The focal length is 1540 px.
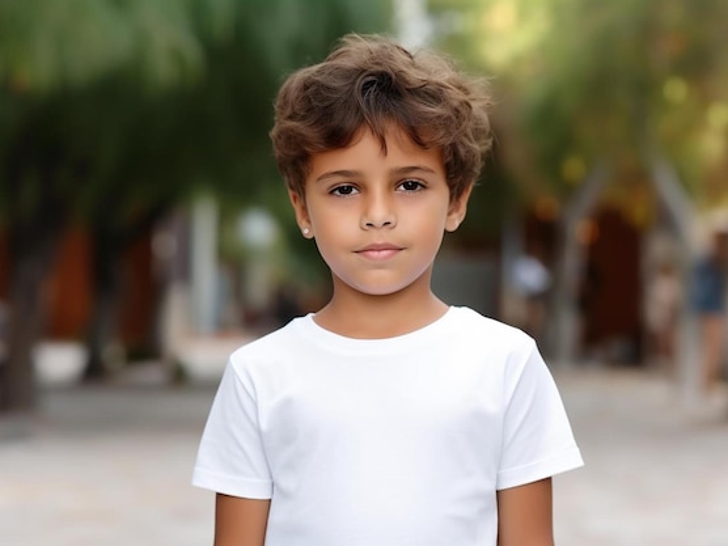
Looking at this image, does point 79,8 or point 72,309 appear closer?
point 79,8

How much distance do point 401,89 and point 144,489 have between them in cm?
754

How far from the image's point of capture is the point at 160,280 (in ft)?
69.6

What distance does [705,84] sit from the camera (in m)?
13.3

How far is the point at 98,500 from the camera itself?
353 inches

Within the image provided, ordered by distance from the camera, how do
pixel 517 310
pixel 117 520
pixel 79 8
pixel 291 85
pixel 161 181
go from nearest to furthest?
pixel 291 85 → pixel 117 520 → pixel 79 8 → pixel 161 181 → pixel 517 310

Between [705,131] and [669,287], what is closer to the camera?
[705,131]

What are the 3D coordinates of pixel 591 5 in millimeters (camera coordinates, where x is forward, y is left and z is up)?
(13439, -1988, 2337)

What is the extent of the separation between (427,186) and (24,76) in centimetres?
845

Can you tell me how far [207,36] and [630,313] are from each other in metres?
17.2

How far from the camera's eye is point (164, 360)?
2118 cm

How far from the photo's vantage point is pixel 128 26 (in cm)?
1035

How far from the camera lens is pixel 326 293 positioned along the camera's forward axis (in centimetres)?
3127

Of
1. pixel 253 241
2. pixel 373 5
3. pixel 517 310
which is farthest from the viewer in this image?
pixel 253 241

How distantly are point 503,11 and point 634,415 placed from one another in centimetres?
823

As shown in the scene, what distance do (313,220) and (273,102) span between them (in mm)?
365

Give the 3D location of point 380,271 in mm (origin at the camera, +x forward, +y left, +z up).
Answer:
(2195, -23, 2)

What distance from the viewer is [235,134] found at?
1329 cm

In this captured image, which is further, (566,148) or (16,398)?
(566,148)

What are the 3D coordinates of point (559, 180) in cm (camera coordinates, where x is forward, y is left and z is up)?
(2208, -281, 134)

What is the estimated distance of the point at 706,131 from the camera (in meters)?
15.8

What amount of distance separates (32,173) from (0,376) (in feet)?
6.11

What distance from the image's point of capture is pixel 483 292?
31289mm
